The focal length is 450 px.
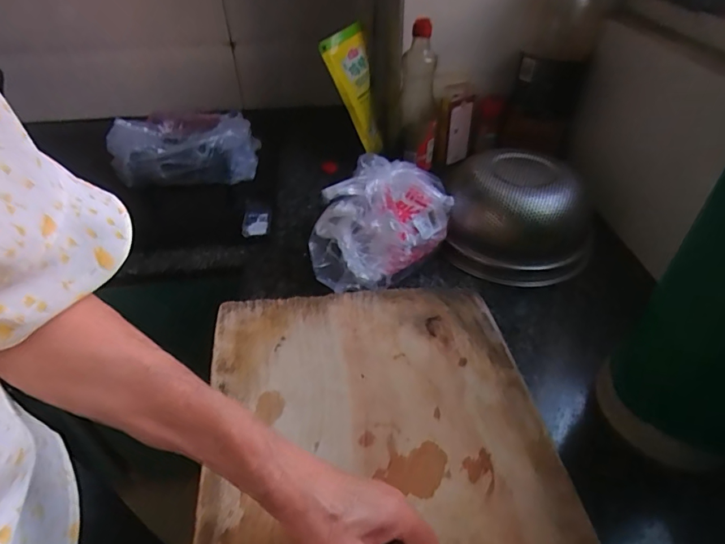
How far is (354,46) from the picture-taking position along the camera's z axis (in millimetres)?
694

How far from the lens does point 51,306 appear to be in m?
0.269

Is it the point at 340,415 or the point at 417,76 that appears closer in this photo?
the point at 340,415

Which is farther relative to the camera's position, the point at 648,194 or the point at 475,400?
the point at 648,194

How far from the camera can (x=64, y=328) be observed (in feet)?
0.889

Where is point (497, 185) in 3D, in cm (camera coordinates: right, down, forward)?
(17.4, -11.2, 57.6)

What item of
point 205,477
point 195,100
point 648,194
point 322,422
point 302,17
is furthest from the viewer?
point 195,100

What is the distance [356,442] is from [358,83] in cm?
57.3

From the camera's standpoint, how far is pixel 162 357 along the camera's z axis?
0.293 m

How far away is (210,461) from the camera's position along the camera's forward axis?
276mm

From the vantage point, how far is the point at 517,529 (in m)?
0.335

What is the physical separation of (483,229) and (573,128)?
294 mm

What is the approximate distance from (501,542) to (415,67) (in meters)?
0.622

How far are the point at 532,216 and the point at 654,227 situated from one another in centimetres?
41.4

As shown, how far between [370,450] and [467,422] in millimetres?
91

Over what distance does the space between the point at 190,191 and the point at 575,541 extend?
2.247 ft

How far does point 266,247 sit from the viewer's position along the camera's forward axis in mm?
636

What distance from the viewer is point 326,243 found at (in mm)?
540

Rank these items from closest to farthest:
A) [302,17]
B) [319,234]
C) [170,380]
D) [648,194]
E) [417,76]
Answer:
[170,380] → [319,234] → [417,76] → [648,194] → [302,17]

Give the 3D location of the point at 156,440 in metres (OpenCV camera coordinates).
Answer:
(-0.132, 0.108, 0.286)

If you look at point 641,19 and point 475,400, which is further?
point 641,19

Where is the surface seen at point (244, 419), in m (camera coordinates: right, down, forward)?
(-0.074, 0.092, 0.279)

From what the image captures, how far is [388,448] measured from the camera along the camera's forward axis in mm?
384
